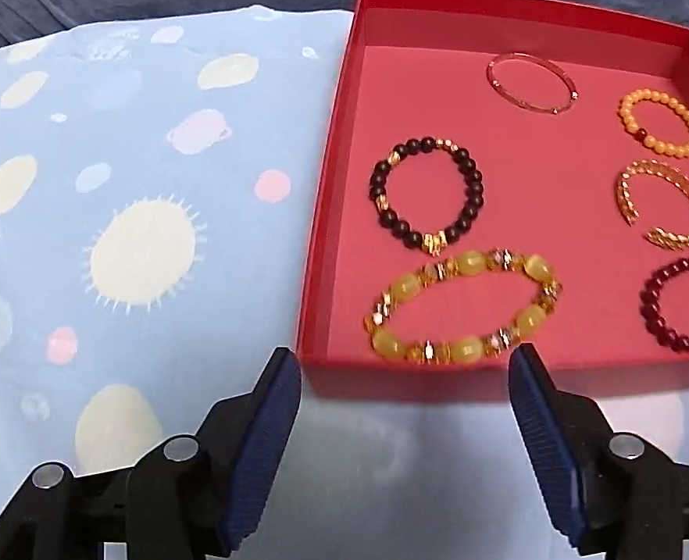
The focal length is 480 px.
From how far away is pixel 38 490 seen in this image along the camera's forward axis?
2.64 inches

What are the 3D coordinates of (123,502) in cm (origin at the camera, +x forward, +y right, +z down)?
(7.4, -4.1, 4.1)

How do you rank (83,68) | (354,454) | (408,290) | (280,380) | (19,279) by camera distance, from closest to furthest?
(280,380)
(354,454)
(408,290)
(19,279)
(83,68)

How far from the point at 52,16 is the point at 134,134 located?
2.256 ft

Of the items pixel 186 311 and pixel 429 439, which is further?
pixel 186 311

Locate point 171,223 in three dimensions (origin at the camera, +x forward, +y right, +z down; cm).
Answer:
(23.3, -8.8, -2.7)

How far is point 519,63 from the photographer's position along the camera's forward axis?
11.13 inches

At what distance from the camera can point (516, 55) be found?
28.3cm

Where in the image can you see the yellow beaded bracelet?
(464, 308)

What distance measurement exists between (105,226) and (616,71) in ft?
1.14

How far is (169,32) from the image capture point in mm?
333

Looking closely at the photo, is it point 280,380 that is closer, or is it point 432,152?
point 280,380

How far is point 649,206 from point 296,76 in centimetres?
22.8

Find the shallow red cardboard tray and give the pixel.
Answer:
[558,386]

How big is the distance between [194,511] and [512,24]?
31.2 cm

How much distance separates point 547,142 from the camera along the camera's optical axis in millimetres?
247

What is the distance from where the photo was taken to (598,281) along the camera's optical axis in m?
0.20

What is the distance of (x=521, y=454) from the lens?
6.56 inches

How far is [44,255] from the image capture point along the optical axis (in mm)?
228
